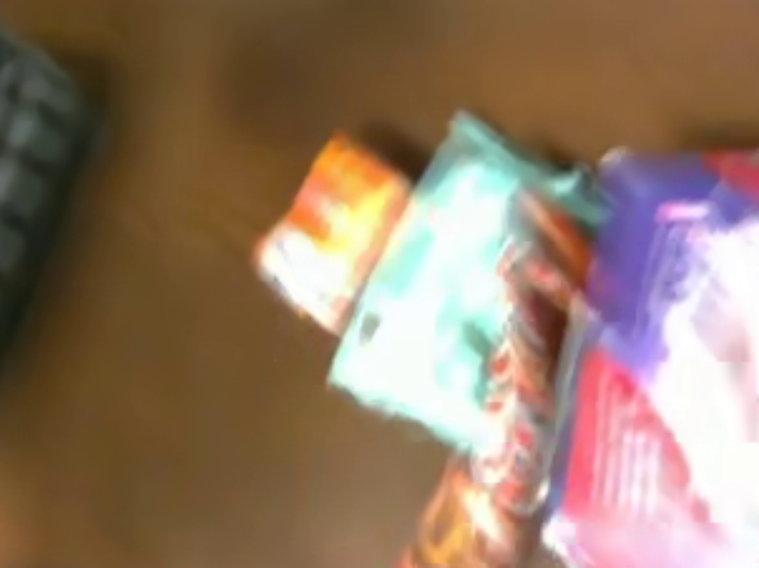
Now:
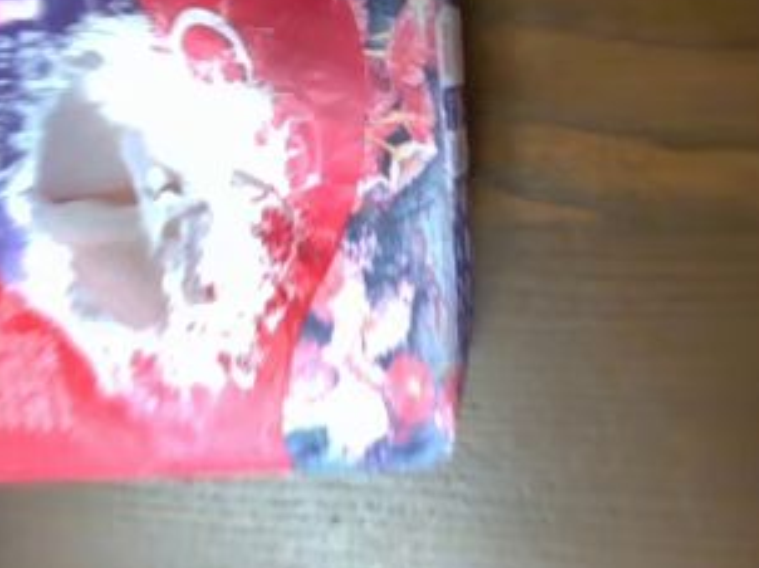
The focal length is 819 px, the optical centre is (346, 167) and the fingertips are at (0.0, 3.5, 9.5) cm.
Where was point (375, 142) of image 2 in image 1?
out of view
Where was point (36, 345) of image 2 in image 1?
[645, 442]
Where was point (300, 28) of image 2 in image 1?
out of view
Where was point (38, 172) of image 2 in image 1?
[689, 311]
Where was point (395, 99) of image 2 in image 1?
out of view
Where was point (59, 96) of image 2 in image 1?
[714, 267]
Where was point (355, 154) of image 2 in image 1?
out of view
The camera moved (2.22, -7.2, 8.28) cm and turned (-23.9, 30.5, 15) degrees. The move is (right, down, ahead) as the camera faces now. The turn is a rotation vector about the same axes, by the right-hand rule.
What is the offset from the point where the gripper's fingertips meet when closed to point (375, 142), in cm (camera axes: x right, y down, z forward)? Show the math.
In image 1: out of view, so can't triangulate
Depth ≈ 16.4 cm
Right of the camera = (x − centre x) × depth ÷ focal length = (375 − 346) × 16.4 ÷ 819 = 0.6 cm
Down from the camera = (y − centre y) × depth ÷ focal length = (142 − 167) × 16.4 ÷ 819 = -0.5 cm
From the fingertips = (right, down, depth) − fingertips = (0.6, -0.5, 16.4) − (0.0, 3.5, 9.5) = (0.6, -4.0, 6.9) cm
Between the fingers? no
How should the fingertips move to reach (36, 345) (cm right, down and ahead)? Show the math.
In image 1: (645, 442)
Lens distortion: small
With the camera's turn undone = (645, 442) rotated by (23.9, -30.5, -15) degrees = (203, 59)
Disparity in y = 59 − 345 = -286 px
Pixels from centre = 59 − 167 = -108 px
Depth = (focal length × move down − pixels from centre × move ahead) ÷ disparity = (819 × (-7.2) − (-108) × 8.28) ÷ (-286) = (-5896.8 − (-894.24)) ÷ (-286) = -5002.56 ÷ (-286) = 17.5 cm
Right of the camera = (x − centre x) × depth ÷ focal length = (36 − 346) × 17.5 ÷ 819 = -6.6 cm
Down from the camera = (y − centre y) × depth ÷ focal length = (345 − 167) × 17.5 ÷ 819 = 3.8 cm
From the fingertips = (right, down, depth) − fingertips = (-6.6, 3.8, 17.5) − (0.0, 3.5, 9.5) = (-6.6, 0.3, 8.0) cm
Between the fingers? no
